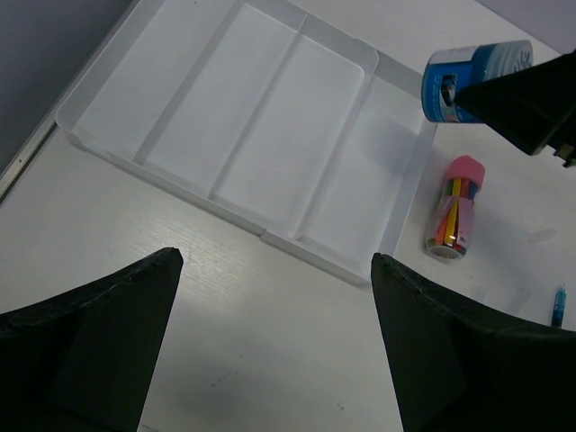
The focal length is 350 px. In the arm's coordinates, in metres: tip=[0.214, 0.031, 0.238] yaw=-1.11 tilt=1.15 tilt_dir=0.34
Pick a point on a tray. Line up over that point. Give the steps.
Tray: pixel (265, 116)
Going straight down, the gripper lands at: (227, 289)
Error right in the picture ≈ 0.033 m
Error up in the picture ≈ 0.199 m
Picture right, in the arm's axes = (cos(yaw), sin(yaw)) = (cos(-1.11), sin(-1.11)) = (0.445, -0.896)
Picture up, in the arm's axes = (-sin(yaw), cos(yaw)) = (0.896, 0.445)
Move = error right × picture right + error up × picture up = 0.033 × (0.445, -0.896) + 0.199 × (0.896, 0.445) = (0.193, 0.059) m
New position = tip + move = (0.214, 0.031) + (0.193, 0.059) = (0.407, 0.090) m
Distance to move = √(0.193² + 0.059²) = 0.202 m
Already lined up (within 0.02 m)? 0.202 ≥ 0.02, so no
